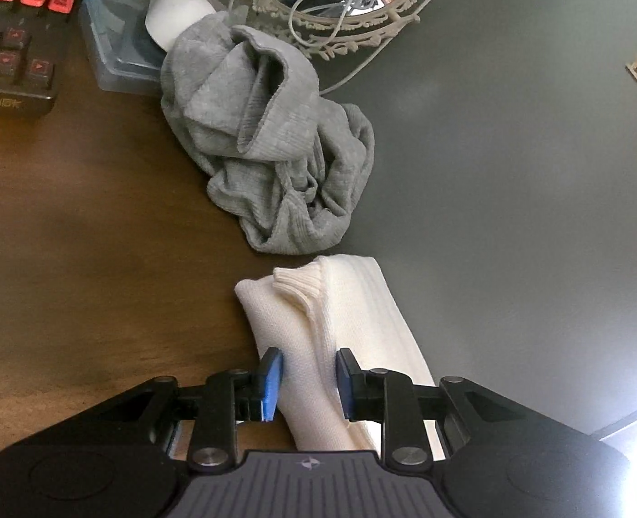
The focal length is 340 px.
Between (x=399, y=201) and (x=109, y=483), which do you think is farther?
(x=399, y=201)

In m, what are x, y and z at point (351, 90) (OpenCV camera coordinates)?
(0.032, -0.161, 0.296)

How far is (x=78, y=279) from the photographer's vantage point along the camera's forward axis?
0.108 m

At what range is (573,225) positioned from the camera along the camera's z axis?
204mm

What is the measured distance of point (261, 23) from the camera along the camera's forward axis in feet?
0.863

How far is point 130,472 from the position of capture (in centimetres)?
4.9

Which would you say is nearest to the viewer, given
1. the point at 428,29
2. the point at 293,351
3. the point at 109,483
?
the point at 109,483

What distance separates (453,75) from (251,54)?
0.170 meters

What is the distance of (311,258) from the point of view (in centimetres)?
26.6

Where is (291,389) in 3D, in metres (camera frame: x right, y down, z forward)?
(-0.012, 0.060, 0.150)

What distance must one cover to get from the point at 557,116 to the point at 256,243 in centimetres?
25.2

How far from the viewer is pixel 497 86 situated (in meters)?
0.225

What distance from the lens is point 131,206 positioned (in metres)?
0.147

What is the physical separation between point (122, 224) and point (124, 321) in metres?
0.048

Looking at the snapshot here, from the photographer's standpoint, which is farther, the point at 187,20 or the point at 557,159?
the point at 557,159

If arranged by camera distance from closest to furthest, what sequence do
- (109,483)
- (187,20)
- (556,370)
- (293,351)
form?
(109,483) → (293,351) → (187,20) → (556,370)

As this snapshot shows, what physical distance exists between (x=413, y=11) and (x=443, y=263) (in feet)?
0.768

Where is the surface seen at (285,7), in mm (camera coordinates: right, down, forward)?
(-29, -235, 250)

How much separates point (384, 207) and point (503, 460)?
0.245 meters

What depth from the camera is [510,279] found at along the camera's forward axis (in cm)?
23.0

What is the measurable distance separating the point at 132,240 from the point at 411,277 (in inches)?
8.23

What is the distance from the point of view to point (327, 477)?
54 millimetres

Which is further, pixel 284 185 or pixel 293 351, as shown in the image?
pixel 284 185
